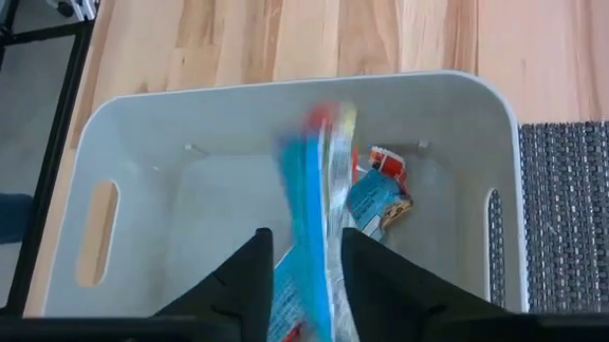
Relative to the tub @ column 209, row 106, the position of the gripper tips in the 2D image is lower.
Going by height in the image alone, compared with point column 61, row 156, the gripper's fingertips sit lower.
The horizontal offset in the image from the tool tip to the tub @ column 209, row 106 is 0.05 m left.
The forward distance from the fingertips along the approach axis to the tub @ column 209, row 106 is 0.08 m.
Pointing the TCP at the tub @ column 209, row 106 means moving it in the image up.
